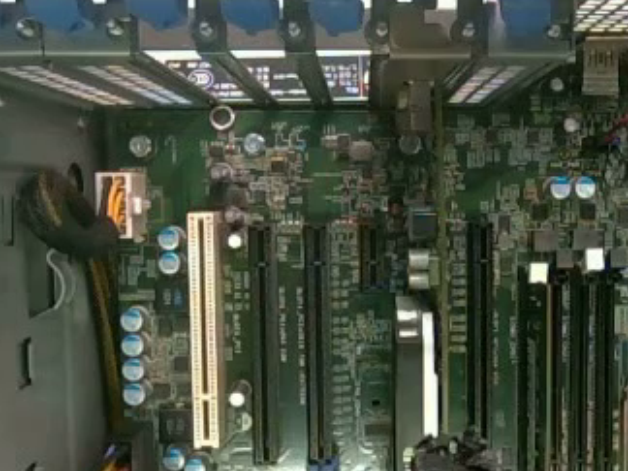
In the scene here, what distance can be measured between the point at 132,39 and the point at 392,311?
0.491ft

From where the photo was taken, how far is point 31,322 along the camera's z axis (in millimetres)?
246

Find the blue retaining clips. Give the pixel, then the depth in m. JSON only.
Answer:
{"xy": [247, 10], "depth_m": 0.170}

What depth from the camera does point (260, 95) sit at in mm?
267

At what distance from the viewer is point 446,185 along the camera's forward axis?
0.288 metres

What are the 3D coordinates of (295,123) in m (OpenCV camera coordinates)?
(-0.006, -0.042, 0.291)

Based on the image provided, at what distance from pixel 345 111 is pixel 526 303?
100 mm

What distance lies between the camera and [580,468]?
28.6 cm

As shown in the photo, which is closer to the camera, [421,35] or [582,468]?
[421,35]

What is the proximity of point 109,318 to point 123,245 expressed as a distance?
28 mm

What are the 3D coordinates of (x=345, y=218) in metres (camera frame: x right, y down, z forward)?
(0.013, -0.007, 0.291)

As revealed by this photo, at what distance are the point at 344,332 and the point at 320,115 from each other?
83 mm

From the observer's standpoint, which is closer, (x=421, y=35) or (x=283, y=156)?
(x=421, y=35)

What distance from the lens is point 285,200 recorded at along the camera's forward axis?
292 millimetres

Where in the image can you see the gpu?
[415, 382]

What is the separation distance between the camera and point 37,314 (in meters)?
0.250

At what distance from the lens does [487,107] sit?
28.5cm

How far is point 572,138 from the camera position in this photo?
0.928ft

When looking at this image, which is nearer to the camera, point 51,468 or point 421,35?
point 421,35
